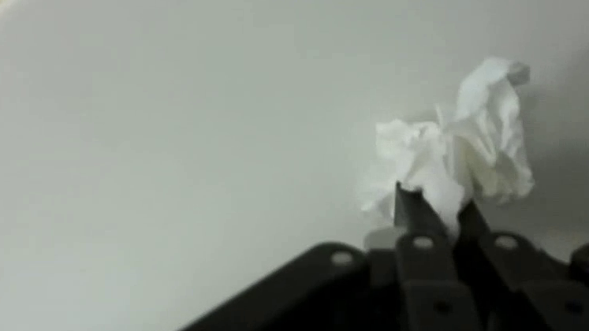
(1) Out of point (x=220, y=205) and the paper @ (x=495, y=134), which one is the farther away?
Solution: point (x=220, y=205)
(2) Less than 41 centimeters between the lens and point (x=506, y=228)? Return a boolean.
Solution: true
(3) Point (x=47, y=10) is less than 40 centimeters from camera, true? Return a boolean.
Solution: true
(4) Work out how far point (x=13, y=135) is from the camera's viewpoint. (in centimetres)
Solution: 21.8 centimeters
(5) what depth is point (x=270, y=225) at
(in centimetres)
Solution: 21.8 centimeters
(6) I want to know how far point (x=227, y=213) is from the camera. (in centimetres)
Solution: 21.9 centimeters
